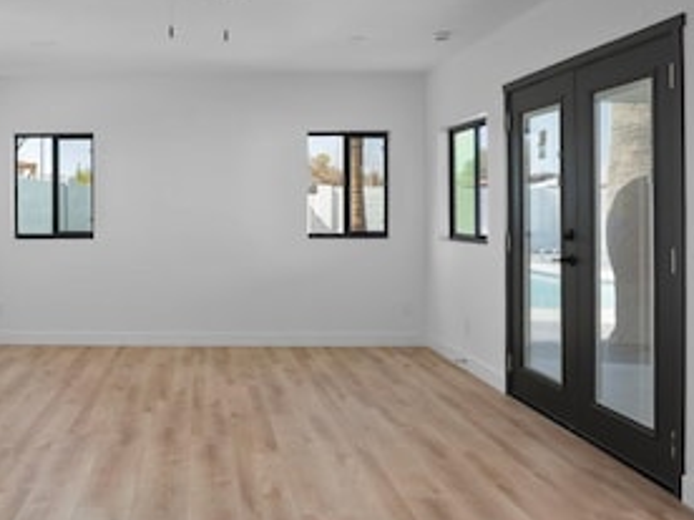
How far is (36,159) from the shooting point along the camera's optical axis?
7.45 meters

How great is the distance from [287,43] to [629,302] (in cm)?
325

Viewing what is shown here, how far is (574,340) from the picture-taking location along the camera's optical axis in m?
5.05

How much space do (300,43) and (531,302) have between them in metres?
2.62

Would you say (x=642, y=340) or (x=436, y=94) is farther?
(x=436, y=94)

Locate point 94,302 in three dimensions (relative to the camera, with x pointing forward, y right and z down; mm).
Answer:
(7528, -2493, 423)

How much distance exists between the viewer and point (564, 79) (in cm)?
510

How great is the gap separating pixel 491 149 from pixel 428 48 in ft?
3.53

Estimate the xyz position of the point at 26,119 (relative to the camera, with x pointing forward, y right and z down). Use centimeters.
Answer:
(734, -313, -139)

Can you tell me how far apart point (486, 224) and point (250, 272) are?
2.38 metres

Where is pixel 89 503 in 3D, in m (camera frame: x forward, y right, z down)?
(3.41, -1.15, 1.09)

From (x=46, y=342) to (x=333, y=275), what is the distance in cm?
290

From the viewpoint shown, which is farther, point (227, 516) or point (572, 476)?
point (572, 476)

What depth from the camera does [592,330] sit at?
4.85 m

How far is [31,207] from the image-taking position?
24.5ft

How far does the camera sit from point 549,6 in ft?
17.3

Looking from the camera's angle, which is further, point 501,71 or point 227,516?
point 501,71

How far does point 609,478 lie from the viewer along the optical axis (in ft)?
13.9

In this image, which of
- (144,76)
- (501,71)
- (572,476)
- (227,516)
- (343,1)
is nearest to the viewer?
(227,516)

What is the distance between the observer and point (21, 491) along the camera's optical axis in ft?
11.5

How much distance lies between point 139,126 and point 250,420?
3.71 m

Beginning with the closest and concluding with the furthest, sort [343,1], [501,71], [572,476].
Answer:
[572,476] < [343,1] < [501,71]

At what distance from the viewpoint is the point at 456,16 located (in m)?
5.66
